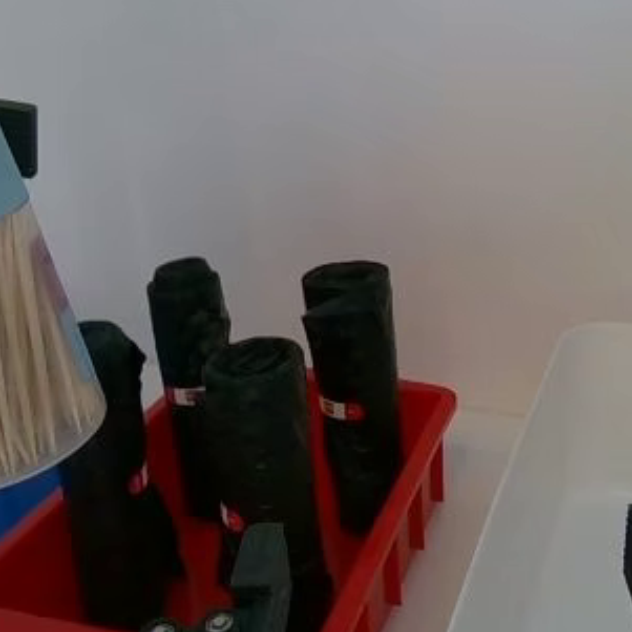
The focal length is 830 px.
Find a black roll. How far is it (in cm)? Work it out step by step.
Pixel: (127, 553)
Edges: (62, 485), (146, 469)
Size in pixels = sqrt((146 - 62)^2 + (485 - 469)^2) = 86 px
True size: about 3.8 cm
Distance = focal length * true size / size in pixels = 830 * 3.8 / 86 = 36.7 cm
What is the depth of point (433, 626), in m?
0.428
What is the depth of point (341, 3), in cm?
53.3
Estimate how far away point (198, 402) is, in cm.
46.6
